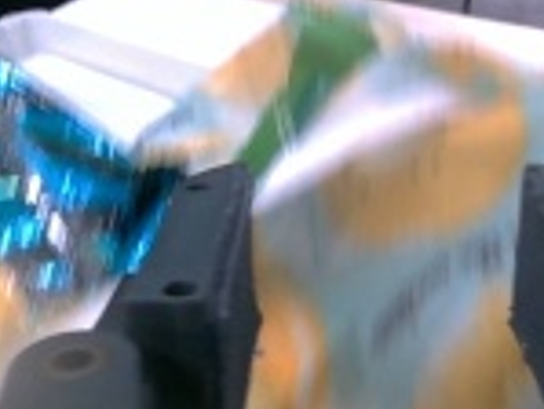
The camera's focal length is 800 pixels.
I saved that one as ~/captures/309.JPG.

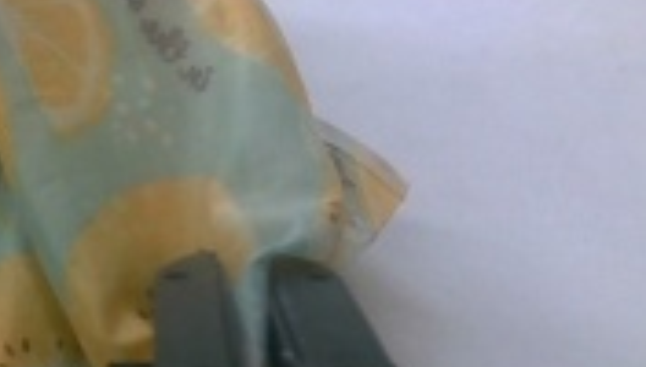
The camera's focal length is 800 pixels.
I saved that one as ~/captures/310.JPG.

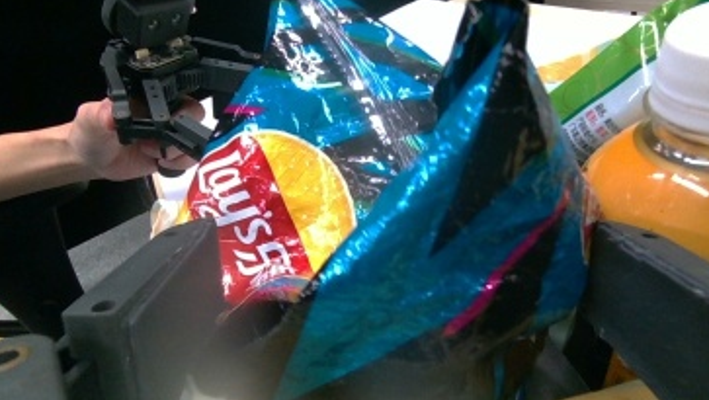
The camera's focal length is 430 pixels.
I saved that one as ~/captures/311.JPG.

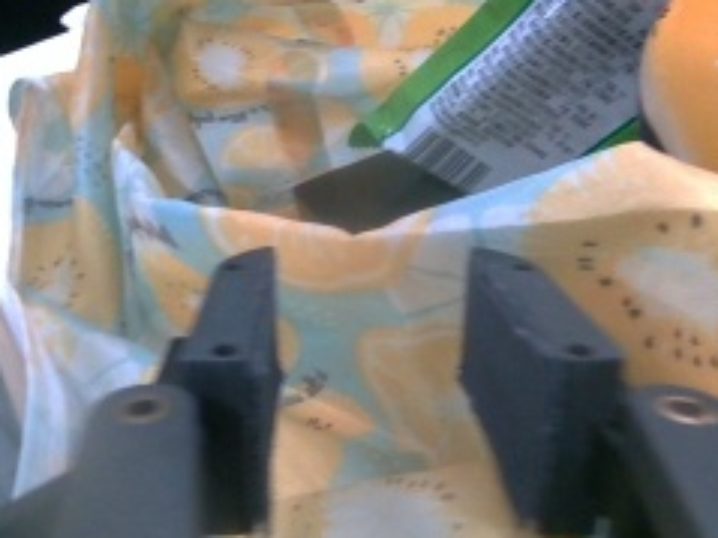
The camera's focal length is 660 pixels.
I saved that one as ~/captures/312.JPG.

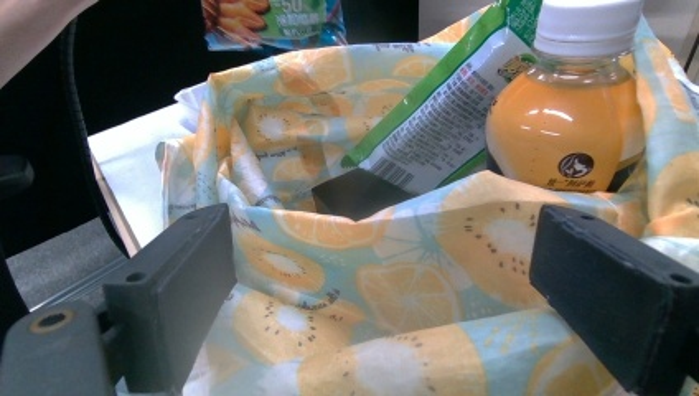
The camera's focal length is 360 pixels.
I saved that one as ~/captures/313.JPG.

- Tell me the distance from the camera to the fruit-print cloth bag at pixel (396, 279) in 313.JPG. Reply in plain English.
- Relative to the camera, the fruit-print cloth bag at pixel (396, 279) in 313.JPG sits at a depth of 14.2 centimetres.
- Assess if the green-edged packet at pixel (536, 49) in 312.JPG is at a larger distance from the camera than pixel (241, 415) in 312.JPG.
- Yes
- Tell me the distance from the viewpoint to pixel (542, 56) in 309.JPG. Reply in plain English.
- The estimated depth of pixel (542, 56) in 309.JPG from the camera is 56.7 centimetres.
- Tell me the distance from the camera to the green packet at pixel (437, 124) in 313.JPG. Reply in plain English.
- The distance from the camera to the green packet at pixel (437, 124) in 313.JPG is 19.6 centimetres.
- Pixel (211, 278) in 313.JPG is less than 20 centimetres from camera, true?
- Yes
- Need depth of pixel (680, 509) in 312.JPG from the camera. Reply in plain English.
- In camera coordinates, pixel (680, 509) in 312.JPG has a depth of 5.7 centimetres.
